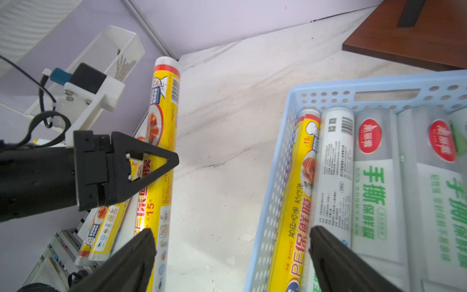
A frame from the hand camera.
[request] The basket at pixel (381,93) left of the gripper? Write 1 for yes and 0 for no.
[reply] 0
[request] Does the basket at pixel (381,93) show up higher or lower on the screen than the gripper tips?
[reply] higher
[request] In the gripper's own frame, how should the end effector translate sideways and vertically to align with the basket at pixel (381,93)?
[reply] 21.9 cm right; 4.1 cm up
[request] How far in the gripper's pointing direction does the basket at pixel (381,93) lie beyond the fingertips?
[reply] 18.3 cm
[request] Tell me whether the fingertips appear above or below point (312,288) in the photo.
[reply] above
